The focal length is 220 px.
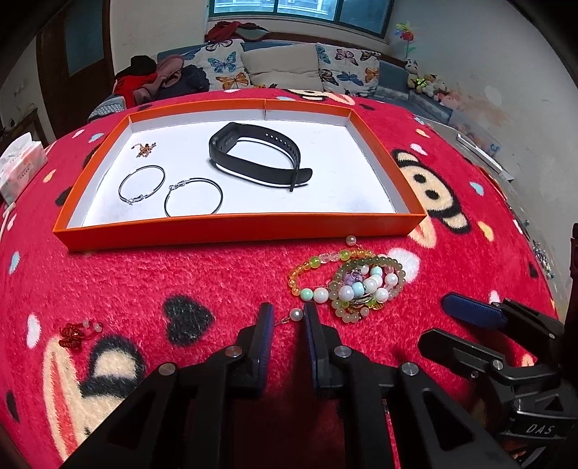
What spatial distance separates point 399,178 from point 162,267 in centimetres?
20.8

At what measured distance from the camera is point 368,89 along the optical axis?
1421 millimetres

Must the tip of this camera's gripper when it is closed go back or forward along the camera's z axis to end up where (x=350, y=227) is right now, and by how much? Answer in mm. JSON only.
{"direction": "forward", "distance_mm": 19}

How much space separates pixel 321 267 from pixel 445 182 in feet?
0.75

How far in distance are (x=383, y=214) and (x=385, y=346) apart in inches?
3.44

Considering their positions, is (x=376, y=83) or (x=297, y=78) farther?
(x=376, y=83)

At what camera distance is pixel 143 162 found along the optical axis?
17.9 cm

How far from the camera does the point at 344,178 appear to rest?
0.20 metres

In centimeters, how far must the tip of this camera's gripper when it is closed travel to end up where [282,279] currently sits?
1.9

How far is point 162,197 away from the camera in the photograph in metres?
0.16

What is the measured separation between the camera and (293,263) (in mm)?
147

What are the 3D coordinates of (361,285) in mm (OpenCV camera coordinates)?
(42, 21, 124)

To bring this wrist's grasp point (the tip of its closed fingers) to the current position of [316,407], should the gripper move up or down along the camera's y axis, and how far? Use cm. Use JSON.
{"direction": "down", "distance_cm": 5.0}

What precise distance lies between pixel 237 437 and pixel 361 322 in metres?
0.10

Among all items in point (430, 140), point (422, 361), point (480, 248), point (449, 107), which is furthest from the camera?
point (449, 107)

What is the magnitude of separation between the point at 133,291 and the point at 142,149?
17.1 centimetres

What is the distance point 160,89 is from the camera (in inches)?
35.17

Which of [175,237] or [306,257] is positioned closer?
[175,237]

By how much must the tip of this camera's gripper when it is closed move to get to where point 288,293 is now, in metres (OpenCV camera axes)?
(-0.001, -0.009, 0.005)

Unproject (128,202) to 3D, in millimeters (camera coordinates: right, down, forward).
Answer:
(-138, -41, 151)

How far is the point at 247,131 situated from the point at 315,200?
107 millimetres

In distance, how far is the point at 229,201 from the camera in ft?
0.54

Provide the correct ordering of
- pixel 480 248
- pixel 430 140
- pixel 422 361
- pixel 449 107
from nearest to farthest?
pixel 422 361, pixel 480 248, pixel 430 140, pixel 449 107

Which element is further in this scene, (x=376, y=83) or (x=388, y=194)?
(x=376, y=83)

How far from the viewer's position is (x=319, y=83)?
4.322 ft

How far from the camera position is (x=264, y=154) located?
0.20 metres

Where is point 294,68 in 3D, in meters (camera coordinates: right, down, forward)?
(0.033, -1.346, 1.232)
